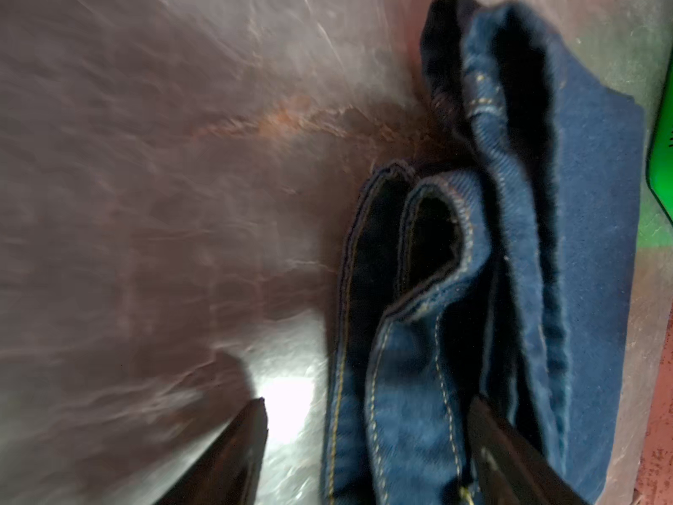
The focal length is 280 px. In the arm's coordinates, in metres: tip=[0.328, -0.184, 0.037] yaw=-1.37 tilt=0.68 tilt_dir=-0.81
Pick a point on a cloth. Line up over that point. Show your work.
Cloth: pixel (487, 270)
Where the gripper would land: (333, 381)
Error right in the image ≈ 0.031 m
Error up in the image ≈ 0.045 m
Image right, in the arm's axes = (cos(yaw), sin(yaw)) = (cos(-1.37), sin(-1.37)) = (0.199, -0.980)
Image up, in the arm's axes = (-sin(yaw), cos(yaw)) = (0.980, 0.199)
Move = error right × image right + error up × image up = 0.031 × (0.199, -0.980) + 0.045 × (0.980, 0.199) = (0.050, -0.021) m
Goal = tip + move = (0.328, -0.184) + (0.050, -0.021) = (0.378, -0.205) m
Length of the move = √(0.050² + (-0.021)²) = 0.054 m
Lined up before moving (within 0.02 m)? 0.054 ≥ 0.02, so no
